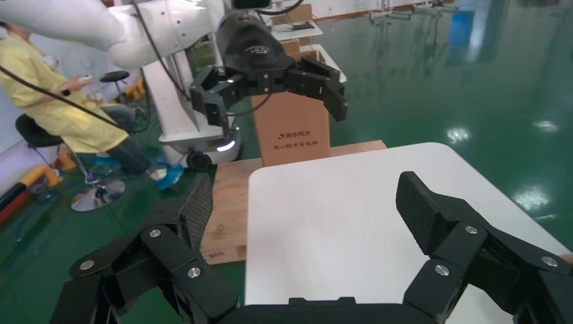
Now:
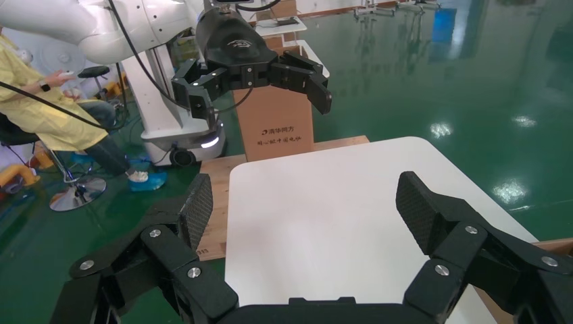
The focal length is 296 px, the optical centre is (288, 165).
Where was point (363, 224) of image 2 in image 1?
[381, 231]
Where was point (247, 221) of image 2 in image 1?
[265, 225]
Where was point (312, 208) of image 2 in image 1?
[329, 214]
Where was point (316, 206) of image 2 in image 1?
[333, 211]
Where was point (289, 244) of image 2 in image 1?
[307, 249]
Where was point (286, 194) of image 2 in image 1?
[303, 199]
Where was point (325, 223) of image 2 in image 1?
[342, 228]
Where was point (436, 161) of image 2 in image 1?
[456, 168]
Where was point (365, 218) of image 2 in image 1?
[383, 224]
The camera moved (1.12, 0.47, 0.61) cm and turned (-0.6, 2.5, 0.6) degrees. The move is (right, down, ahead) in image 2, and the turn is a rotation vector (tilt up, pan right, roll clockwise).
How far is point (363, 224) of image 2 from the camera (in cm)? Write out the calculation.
Same point in image 1: (381, 231)
Lens distortion: small
Corrected for the turn = (381, 231) rotated by (0.6, -2.5, -0.6) degrees = (367, 226)
Disparity in x = 367 - 363 = 4 px, too small to triangulate
Estimated depth: about 58.4 cm
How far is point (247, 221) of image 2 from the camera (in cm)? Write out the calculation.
Same point in image 1: (265, 225)
Lens distortion: small
Corrected for the turn = (265, 225) rotated by (0.6, -2.5, -0.6) degrees = (253, 222)
Disparity in x = 253 - 247 = 6 px, too small to triangulate
Estimated depth: about 61.3 cm
